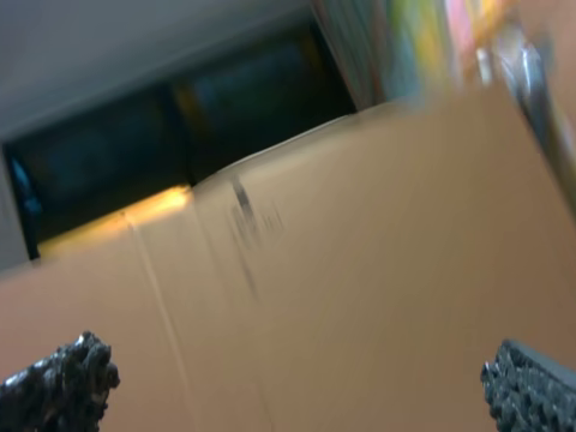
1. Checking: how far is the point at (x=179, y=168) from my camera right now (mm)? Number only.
3075
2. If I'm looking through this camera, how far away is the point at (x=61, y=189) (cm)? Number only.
314.5
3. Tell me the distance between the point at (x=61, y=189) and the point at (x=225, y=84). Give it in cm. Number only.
153.3
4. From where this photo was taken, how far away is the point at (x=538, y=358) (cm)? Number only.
7.7
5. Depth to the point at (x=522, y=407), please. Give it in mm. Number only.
81
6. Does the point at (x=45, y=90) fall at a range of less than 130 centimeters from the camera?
No.
